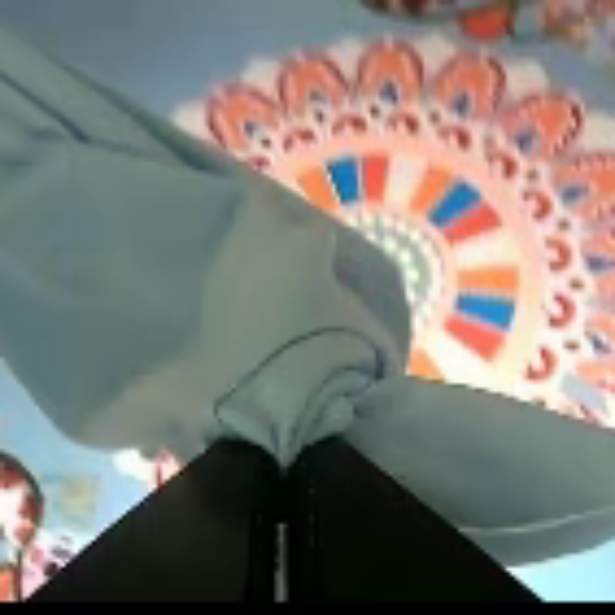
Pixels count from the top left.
I want to know how far the spot at (290, 28) is from the camera. Answer in a sentence.

It's roughly 0.899m from the lens.

So how much further back is the spot at (215, 102) than the spot at (324, 473), then? Tell me briefly.

Roughly 0.733m farther from the camera.

Can you tell me whether the spot at (141, 551) or the spot at (242, 106) is closer to the camera? Tell me briefly.

the spot at (141, 551)

If I'm looking through this camera, how far away is the spot at (324, 495)? Answer in a sentence.

Its depth is about 0.132m.

Guess how far the spot at (346, 490) is from the lens. Answer in a sentence.

The depth is 0.130m.

how far is the spot at (324, 495) from the spot at (141, 551) in real life
Tell me briefly.

Somewhere around 0.030m.

